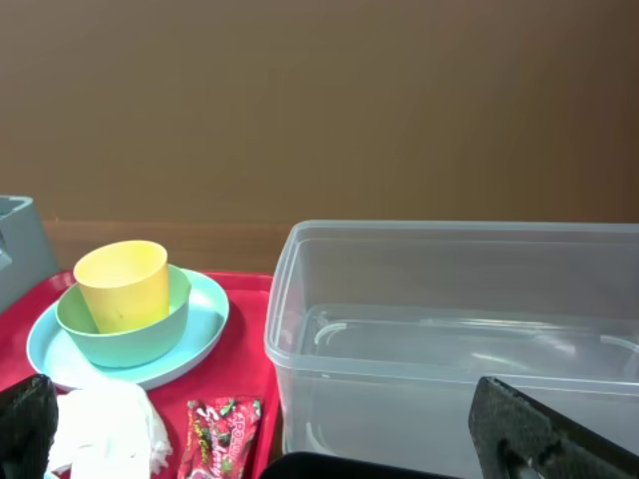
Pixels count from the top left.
- To get the red snack wrapper straight ahead of the gripper, up or down in its camera view? Reply in plain English.
- In the wrist camera frame, the gripper points at the red snack wrapper by going down.
- Determine how far the end effector tips are from the bowl located at (129, 347). No need to be exact. Reply in plain English.
- The bowl located at (129, 347) lies roughly 27 cm from the fingertips.
- Distance from the jaw tips to the red snack wrapper along the approach axis? No need to be exact. Reply in plain English.
- Ignoring sideways offset, the red snack wrapper is ahead of the fingertips along the gripper's pointing direction by 15 cm.
- How far to the side of the end effector does the red snack wrapper lie? No need to be exact. Reply in plain English.
- I need to move sideways to line up with the red snack wrapper, and the move is 3 cm left.
- The plate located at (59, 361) sideways from the fingers: how far? No need to be exact. Reply in plain English.
- In the left-right direction, the plate is displaced from the claw by 18 cm left.
- Checking: how far is the plate from my camera right now? No need to be exact. Reply in plain English.
- The distance from the camera to the plate is 38 cm.
